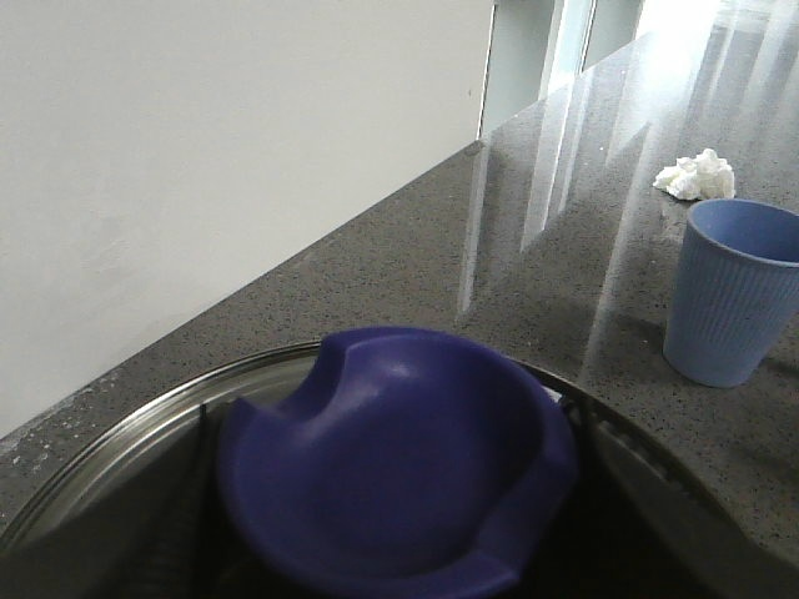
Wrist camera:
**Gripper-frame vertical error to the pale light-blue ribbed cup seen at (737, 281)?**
down by 2.1 in

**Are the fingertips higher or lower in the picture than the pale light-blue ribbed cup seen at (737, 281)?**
lower

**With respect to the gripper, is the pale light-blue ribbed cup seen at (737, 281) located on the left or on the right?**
right

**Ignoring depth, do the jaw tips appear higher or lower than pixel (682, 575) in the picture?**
higher

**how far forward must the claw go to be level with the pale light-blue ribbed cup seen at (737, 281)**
8.8 in

